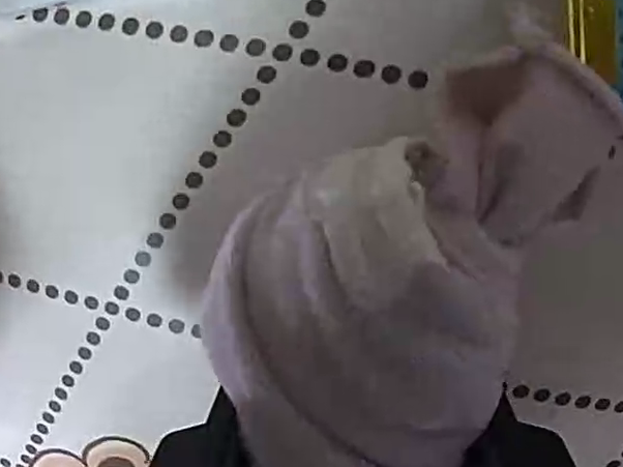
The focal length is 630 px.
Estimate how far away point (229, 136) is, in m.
0.092
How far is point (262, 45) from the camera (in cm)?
8.7
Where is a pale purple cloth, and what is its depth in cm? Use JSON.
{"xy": [359, 315], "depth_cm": 8.3}
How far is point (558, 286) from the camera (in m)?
0.097
